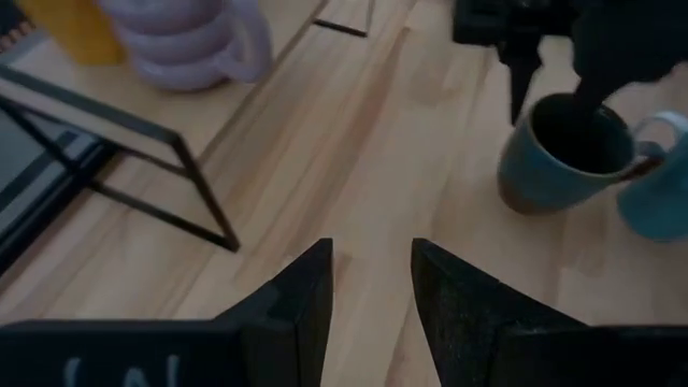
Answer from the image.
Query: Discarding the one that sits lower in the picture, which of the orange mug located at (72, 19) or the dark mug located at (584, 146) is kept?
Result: the orange mug
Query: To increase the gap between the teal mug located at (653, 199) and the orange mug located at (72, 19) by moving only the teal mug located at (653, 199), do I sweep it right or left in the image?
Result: right
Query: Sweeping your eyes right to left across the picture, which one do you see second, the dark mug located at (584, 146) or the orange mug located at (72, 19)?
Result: the orange mug
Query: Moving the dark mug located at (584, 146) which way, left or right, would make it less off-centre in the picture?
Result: left
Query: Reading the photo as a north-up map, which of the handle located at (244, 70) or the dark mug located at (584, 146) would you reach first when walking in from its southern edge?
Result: the dark mug
